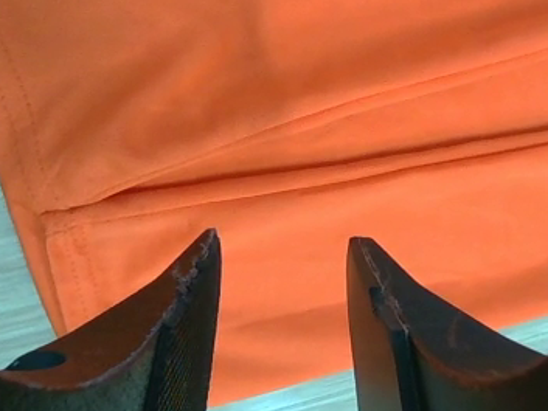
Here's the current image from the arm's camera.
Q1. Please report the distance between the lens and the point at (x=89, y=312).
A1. Approx. 25.0 cm

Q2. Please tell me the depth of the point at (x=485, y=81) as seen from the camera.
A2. Approx. 23.9 cm

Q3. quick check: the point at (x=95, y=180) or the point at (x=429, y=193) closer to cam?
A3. The point at (x=95, y=180)

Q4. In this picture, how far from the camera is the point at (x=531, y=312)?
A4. Approx. 30.5 cm

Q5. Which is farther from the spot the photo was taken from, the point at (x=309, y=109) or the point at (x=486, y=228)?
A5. The point at (x=486, y=228)

